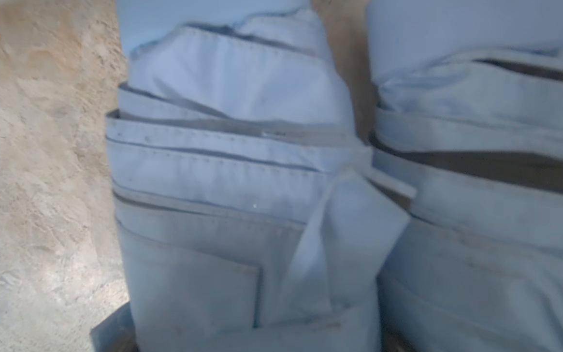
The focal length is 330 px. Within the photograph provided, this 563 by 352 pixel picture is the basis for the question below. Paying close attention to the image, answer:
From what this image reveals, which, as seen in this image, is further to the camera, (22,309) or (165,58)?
(22,309)

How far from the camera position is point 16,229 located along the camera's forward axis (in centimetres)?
11.2

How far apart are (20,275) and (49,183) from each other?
34mm

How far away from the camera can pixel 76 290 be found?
0.116 meters

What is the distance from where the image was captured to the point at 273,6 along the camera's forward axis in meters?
0.077

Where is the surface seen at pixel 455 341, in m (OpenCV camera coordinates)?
(0.038, 0.034, 0.077)

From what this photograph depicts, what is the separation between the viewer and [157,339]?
7.5 cm

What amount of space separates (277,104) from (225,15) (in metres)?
0.024

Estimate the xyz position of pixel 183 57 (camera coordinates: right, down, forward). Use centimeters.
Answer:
(-2.4, -2.7, 7.6)

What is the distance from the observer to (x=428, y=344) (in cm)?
7.9

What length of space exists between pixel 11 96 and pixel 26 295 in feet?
0.222

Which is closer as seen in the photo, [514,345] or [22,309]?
[514,345]

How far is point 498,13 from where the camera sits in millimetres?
80

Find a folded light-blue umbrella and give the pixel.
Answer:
(238, 163)

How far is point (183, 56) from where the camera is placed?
76 millimetres

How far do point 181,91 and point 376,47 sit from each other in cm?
5.2

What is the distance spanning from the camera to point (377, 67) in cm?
8.7
